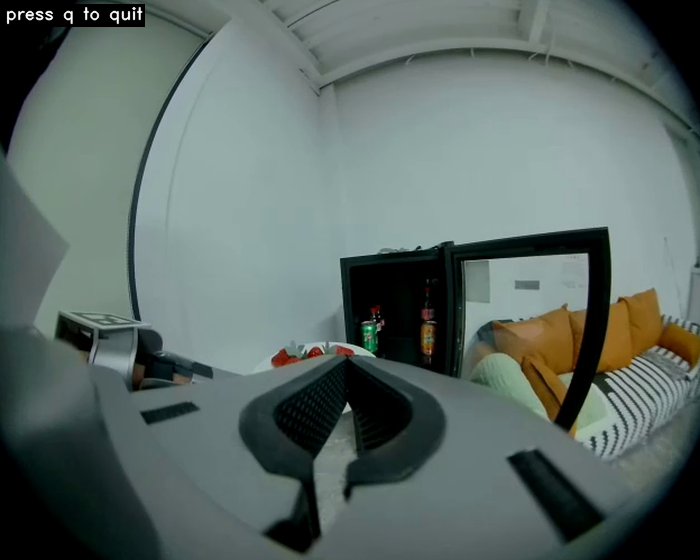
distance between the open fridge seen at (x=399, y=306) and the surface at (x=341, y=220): 65.8 centimeters
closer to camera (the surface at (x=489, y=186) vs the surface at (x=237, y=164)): the surface at (x=237, y=164)
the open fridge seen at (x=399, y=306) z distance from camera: 73.1 centimeters
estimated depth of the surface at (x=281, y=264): 75.0 centimeters
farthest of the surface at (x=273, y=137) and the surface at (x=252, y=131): the surface at (x=273, y=137)
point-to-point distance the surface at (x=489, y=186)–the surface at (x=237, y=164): 119.6 centimeters
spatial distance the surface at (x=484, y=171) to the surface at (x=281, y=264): 114.7 centimeters
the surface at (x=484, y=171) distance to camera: 66.0 centimeters
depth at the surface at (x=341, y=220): 105.4 centimeters
